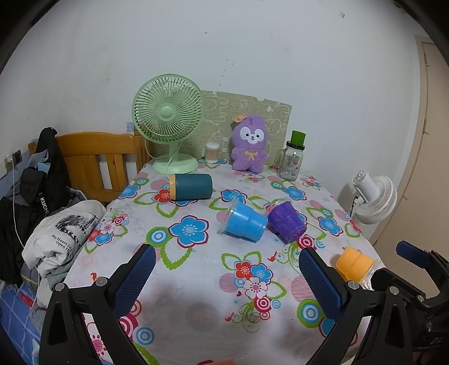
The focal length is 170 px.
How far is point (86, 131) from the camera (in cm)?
58.9
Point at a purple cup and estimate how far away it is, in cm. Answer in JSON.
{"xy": [286, 223], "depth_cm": 33.6}
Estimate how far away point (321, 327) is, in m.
0.182
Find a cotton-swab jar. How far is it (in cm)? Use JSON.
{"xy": [212, 152], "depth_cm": 66.6}
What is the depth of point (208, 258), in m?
0.298
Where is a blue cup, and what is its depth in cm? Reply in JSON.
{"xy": [244, 221], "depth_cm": 32.0}
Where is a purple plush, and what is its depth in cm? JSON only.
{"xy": [251, 144], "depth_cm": 60.6}
